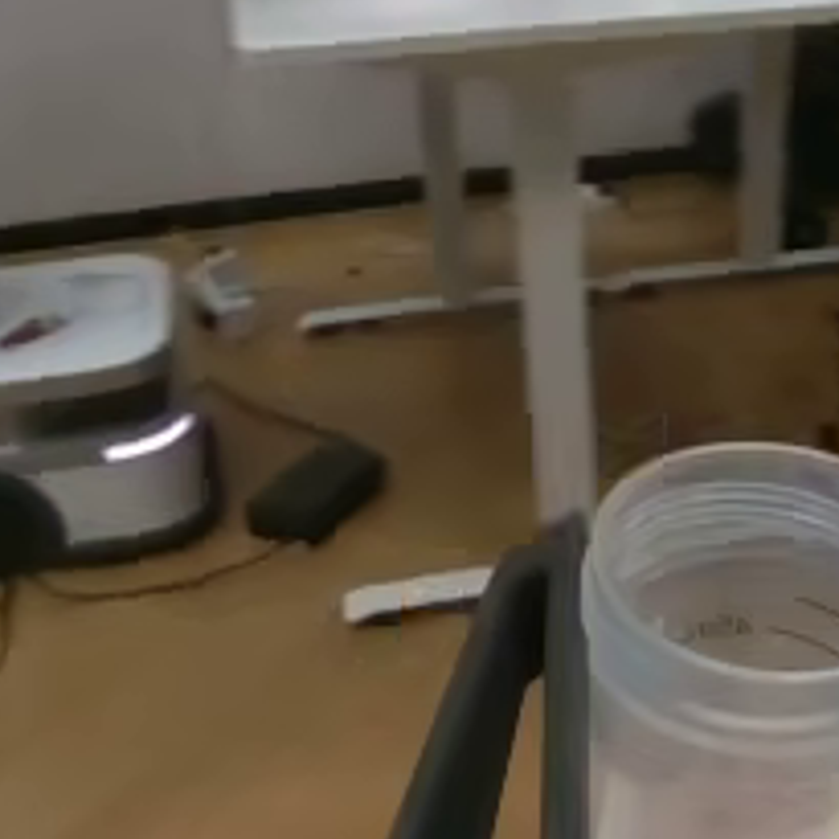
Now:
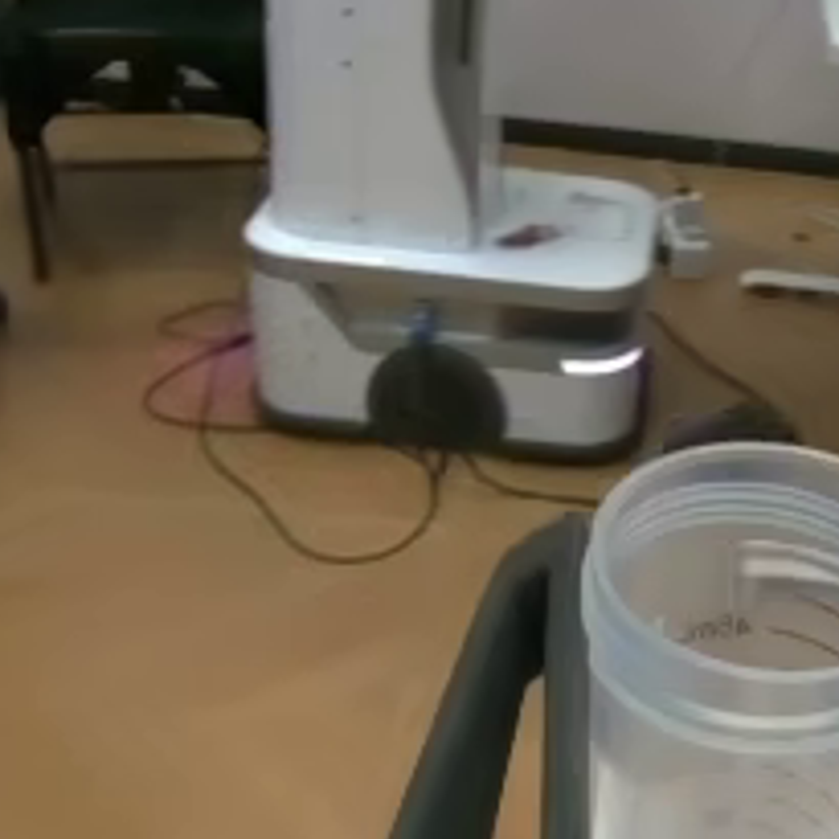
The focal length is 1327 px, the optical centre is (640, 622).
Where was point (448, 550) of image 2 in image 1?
[33, 678]
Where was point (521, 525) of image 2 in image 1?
[109, 630]
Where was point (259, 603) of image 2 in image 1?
out of view
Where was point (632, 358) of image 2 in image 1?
[183, 427]
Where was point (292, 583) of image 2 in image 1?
out of view
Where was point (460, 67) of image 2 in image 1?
out of view
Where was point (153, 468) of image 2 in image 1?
out of view
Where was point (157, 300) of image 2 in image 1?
out of view
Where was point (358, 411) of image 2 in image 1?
out of view
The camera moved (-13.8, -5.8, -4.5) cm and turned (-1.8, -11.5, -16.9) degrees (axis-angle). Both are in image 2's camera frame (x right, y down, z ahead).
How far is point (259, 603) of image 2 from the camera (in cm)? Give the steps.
Match in image 1: out of view, so can't triangulate
Depth ≈ 164.8 cm
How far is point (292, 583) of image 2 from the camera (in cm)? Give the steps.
Match in image 1: out of view, so can't triangulate
Depth ≈ 169.3 cm
